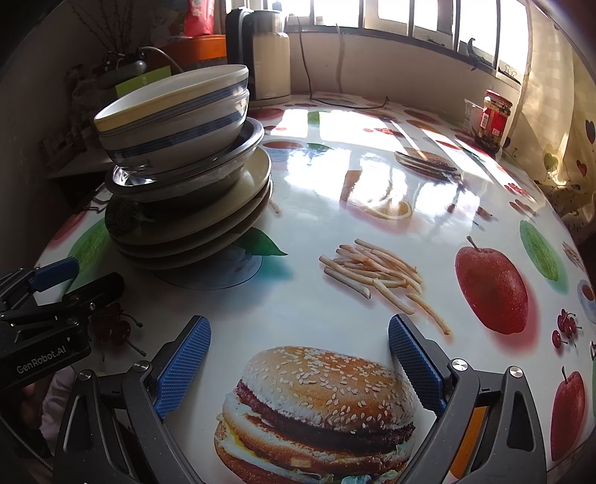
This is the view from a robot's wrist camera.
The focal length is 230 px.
Q: In terms of distance to the camera, which is greater: pixel x=180, y=91 or pixel x=443, y=334? Use a full sentence.
A: Measured from the camera, the farther of pixel x=180, y=91 and pixel x=443, y=334 is pixel x=443, y=334.
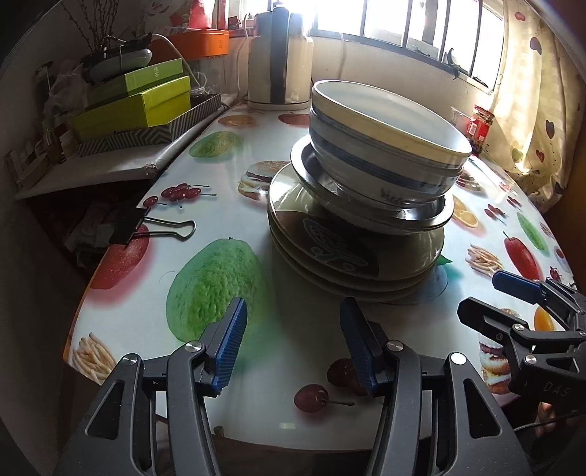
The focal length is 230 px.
Q: In terms of distance to the camera, which is greater: pixel x=458, y=331 or pixel x=160, y=184? Use a full sentence.
A: Measured from the camera, the farther of pixel x=458, y=331 and pixel x=160, y=184 is pixel x=160, y=184.
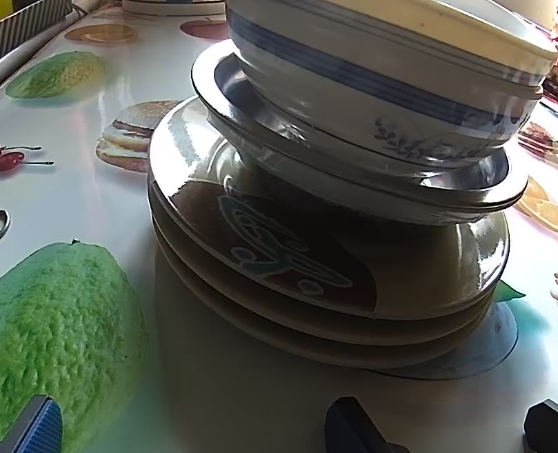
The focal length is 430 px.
Q: In terms of distance to the camera, which is greater: pixel x=447, y=250 or pixel x=23, y=446? Use a full sentence.
A: Measured from the camera, the farther of pixel x=447, y=250 and pixel x=23, y=446 is pixel x=447, y=250.
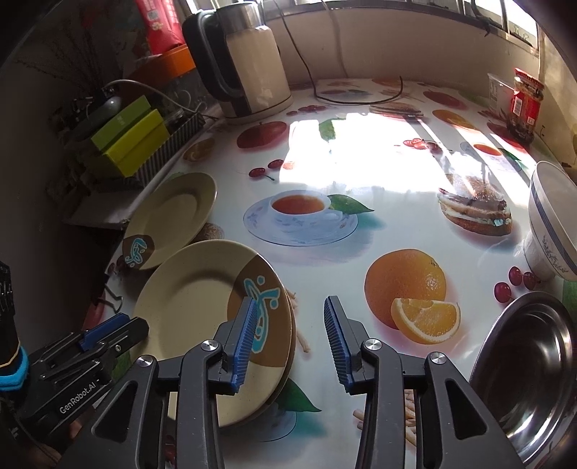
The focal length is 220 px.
Q: In terms of distance to the camera, which is greater: pixel x=366, y=232 or pixel x=164, y=152? Use a full sentence.
A: Measured from the camera, the farther of pixel x=366, y=232 and pixel x=164, y=152 is pixel x=164, y=152.
